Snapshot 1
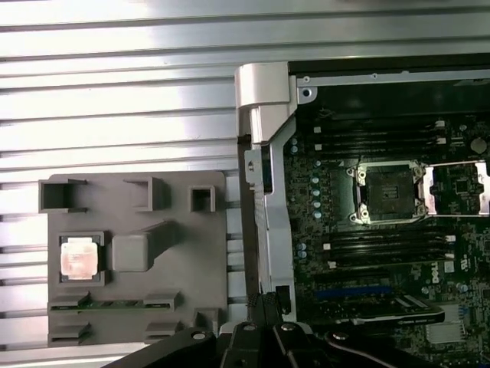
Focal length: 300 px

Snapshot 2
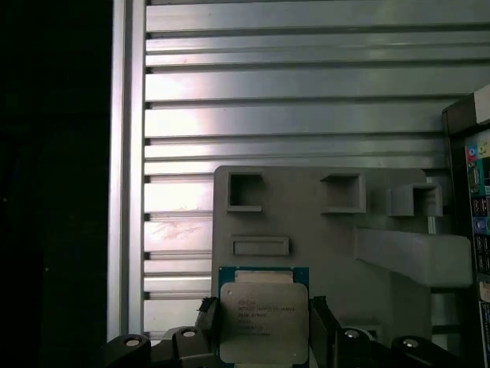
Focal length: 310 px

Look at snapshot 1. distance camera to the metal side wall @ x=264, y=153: 23.0 centimeters
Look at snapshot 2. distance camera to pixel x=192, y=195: 32.7 centimeters
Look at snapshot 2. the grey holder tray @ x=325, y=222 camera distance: 31.4 centimeters
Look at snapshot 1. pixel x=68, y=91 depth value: 38.1 centimeters
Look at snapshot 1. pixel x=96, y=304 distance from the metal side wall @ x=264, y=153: 28.2 centimeters
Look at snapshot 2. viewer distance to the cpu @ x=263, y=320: 14.8 centimeters
